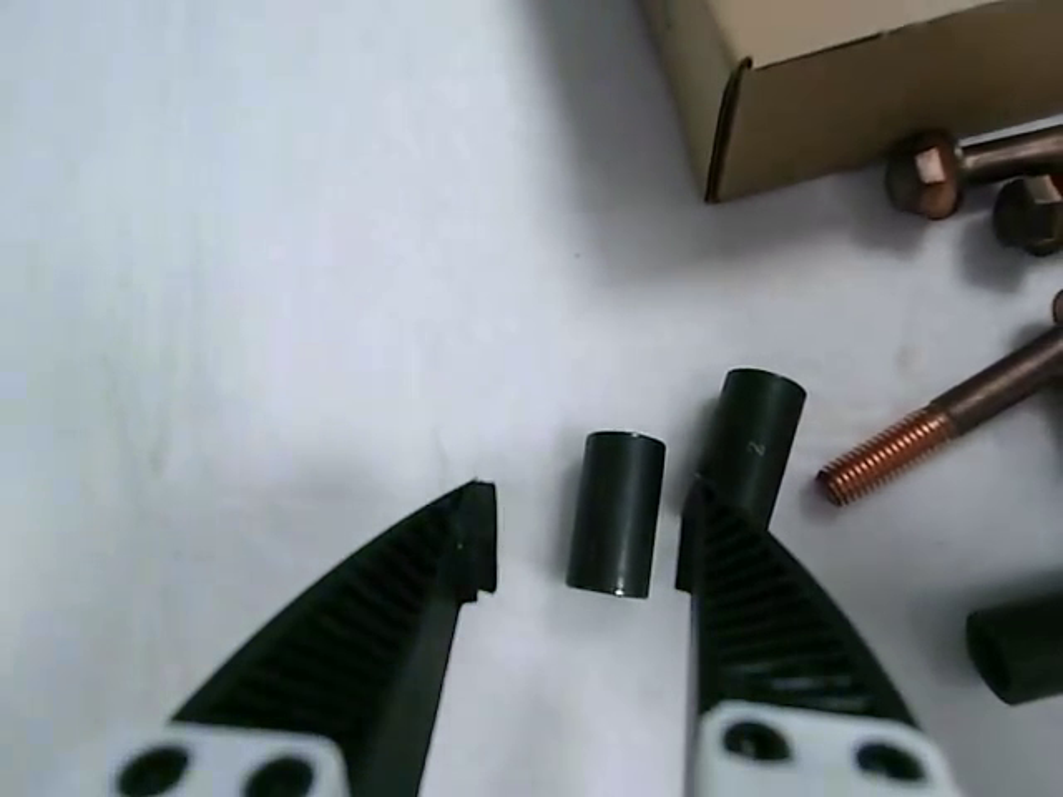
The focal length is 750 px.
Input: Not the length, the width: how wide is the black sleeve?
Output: I'd estimate 0.017 metres.
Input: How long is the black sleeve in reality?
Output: That's around 0.033 metres.
